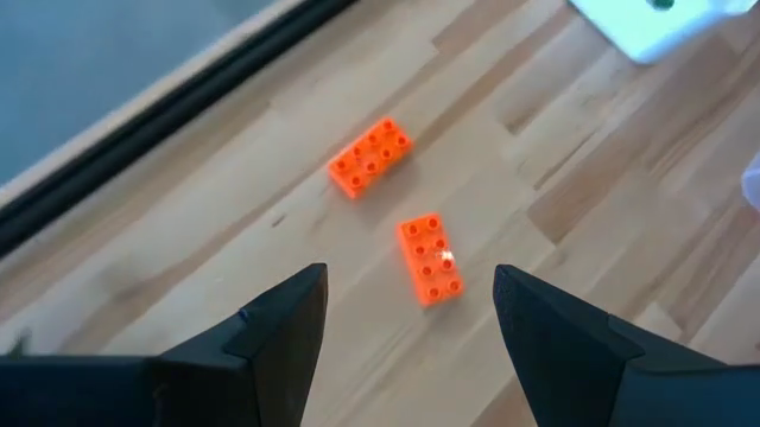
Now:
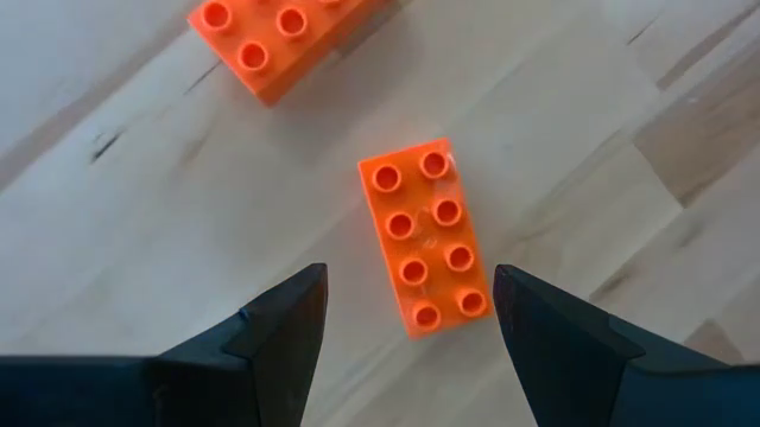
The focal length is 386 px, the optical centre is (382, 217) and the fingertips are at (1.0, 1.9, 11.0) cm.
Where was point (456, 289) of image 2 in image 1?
[446, 279]
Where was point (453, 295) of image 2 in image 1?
[445, 282]
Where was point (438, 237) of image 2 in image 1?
[437, 256]
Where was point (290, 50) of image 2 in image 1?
[370, 178]
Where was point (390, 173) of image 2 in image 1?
[413, 228]
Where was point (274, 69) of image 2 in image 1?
[363, 185]
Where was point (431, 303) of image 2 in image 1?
[435, 286]
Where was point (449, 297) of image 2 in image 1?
[443, 283]
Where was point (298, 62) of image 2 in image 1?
[372, 182]
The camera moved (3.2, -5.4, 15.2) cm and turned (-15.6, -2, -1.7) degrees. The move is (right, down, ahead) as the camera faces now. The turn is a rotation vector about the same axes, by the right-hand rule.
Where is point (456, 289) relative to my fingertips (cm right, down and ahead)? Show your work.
Same point in image 1: (446, 279)
Lens distortion: small
With the camera's turn undone = (446, 279) rotated by (15.6, 2, 1.7) degrees = (459, 175)
Parallax in y = 175 - 289 = -114 px
Pixels from centre = 175 - 217 = -42 px
Depth = (focal length * move down - pixels from centre * move ahead) / parallax = (386 * (-5.4) - (-42) * 15.2) / (-114) = (-2084.4 - (-638.4)) / (-114) = -1446 / (-114) = 12.7 cm
Right of the camera = (x - centre x) * depth / focal length = (456 - 382) * 12.7 / 386 = 2.4 cm
Down from the camera = (y - centre y) * depth / focal length = (289 - 217) * 12.7 / 386 = 2.4 cm
From the fingertips = (right, down, depth) - fingertips = (2.4, 2.4, 12.7) - (1.0, 1.9, 11.0) = (1.4, 0.5, 1.7) cm
Between the fingers? maybe
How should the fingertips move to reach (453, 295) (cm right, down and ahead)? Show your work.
Same point in image 1: (445, 282)
Lens distortion: small
With the camera's turn undone = (445, 282) rotated by (15.6, 2, 1.7) degrees = (458, 178)
Parallax in y = 178 - 295 = -117 px
Pixels from centre = 178 - 217 = -39 px
Depth = (focal length * move down - pixels from centre * move ahead) / parallax = (386 * (-5.4) - (-39) * 15.2) / (-117) = (-2084.4 - (-592.8)) / (-117) = -1491.6 / (-117) = 12.7 cm
Right of the camera = (x - centre x) * depth / focal length = (453 - 382) * 12.7 / 386 = 2.3 cm
Down from the camera = (y - centre y) * depth / focal length = (295 - 217) * 12.7 / 386 = 2.6 cm
From the fingertips = (right, down, depth) - fingertips = (2.3, 2.6, 12.7) - (1.0, 1.9, 11.0) = (1.3, 0.7, 1.7) cm
Between the fingers? maybe
